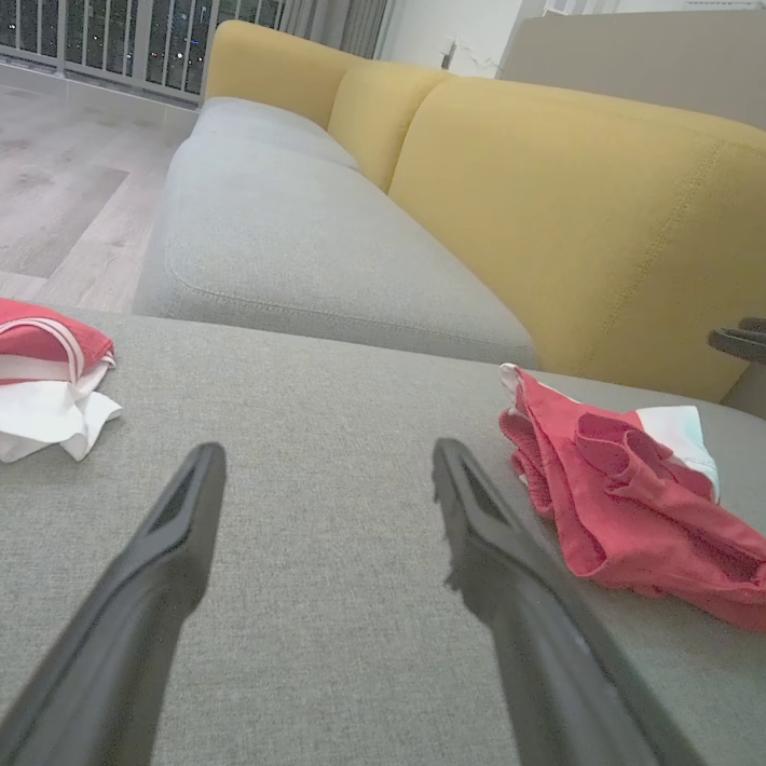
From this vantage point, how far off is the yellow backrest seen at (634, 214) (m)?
Its depth is about 0.699 metres.

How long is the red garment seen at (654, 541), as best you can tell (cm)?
Maybe 18.8 centimetres.

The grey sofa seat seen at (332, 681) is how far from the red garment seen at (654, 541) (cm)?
Approximately 18.4 centimetres.

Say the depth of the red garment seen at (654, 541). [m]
About 0.274 metres from the camera.

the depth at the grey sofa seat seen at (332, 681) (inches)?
It's 8.6 inches away.

